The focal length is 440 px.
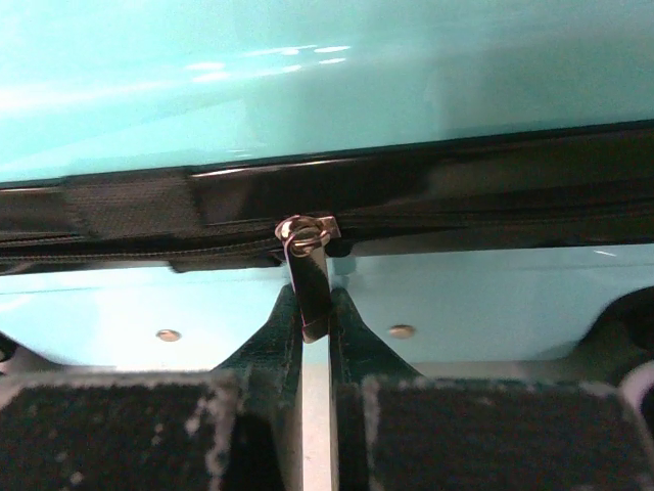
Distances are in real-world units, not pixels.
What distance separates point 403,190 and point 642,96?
66 mm

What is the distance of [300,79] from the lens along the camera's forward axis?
112 mm

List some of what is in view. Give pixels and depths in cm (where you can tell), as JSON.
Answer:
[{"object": "teal shell", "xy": [291, 82], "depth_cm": 11.2}, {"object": "black zipper band", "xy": [496, 199]}]

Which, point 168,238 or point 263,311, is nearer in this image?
point 168,238

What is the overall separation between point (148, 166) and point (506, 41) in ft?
0.34

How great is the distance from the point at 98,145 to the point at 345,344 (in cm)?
9.3

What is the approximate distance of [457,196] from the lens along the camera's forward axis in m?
0.14

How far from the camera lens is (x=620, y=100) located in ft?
0.38

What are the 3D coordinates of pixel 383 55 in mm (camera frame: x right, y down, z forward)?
(14, -47, 107)

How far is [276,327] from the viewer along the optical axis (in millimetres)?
105

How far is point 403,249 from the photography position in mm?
150

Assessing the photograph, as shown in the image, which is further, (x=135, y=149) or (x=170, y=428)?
(x=135, y=149)

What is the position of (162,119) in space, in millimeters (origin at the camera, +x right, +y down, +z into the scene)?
(-46, -35, 120)

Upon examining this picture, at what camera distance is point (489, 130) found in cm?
12.1

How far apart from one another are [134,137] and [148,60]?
24mm

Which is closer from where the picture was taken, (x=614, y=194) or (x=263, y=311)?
(x=614, y=194)

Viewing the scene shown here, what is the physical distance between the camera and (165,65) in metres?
0.11

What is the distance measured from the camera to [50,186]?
0.451 feet
